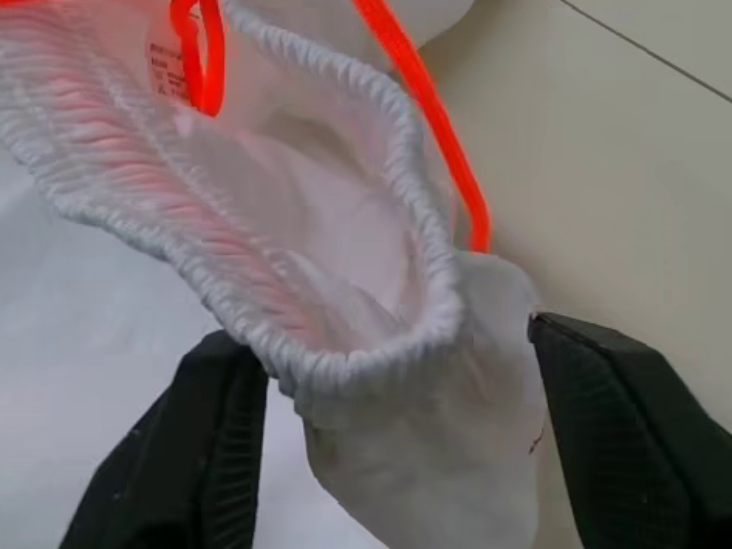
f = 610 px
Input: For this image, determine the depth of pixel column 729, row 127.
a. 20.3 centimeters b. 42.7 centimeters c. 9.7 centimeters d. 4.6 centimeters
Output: a
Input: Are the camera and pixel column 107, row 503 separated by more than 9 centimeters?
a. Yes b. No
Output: b
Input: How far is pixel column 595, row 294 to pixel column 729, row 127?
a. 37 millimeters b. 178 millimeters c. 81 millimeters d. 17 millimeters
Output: c
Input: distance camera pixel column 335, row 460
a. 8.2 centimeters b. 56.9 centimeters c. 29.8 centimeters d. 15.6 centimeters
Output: a
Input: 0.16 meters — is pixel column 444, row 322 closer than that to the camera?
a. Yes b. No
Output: a
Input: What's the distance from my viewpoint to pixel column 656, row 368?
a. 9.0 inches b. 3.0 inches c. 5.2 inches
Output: b
